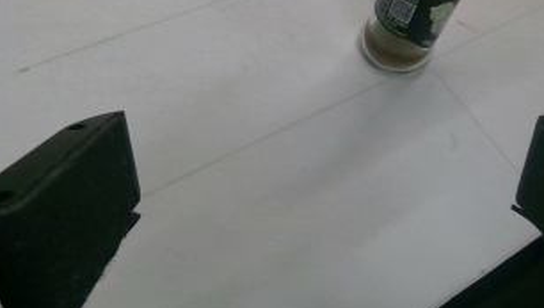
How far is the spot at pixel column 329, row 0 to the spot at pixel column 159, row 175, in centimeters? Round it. Approximately 14 cm
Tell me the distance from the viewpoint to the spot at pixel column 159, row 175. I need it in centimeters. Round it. Approximately 18 cm
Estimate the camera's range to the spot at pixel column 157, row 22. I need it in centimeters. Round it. Approximately 22 cm
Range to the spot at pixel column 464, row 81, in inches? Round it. Approximately 8 in
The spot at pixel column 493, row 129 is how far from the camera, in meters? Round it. Approximately 0.19 m
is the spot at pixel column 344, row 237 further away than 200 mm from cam No
